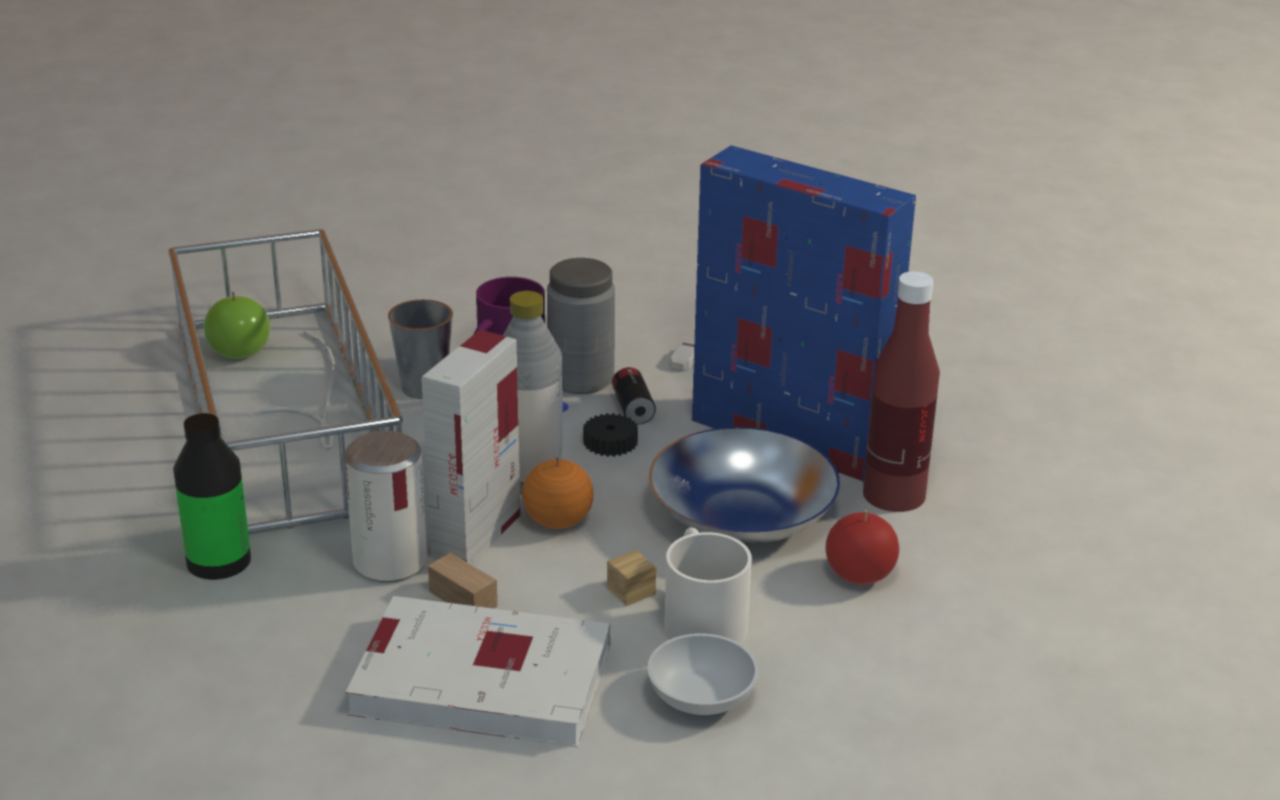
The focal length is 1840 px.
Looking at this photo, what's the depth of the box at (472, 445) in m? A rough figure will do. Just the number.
1.6
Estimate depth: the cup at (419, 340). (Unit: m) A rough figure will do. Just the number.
1.9
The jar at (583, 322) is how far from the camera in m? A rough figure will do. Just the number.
1.9
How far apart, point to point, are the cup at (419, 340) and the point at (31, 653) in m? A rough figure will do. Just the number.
0.5
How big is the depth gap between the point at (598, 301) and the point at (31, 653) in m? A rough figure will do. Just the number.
0.3
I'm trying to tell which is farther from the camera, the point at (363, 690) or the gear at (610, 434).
gear at (610, 434)
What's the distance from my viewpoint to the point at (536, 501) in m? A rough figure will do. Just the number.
1.7
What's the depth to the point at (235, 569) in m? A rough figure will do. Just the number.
1.6
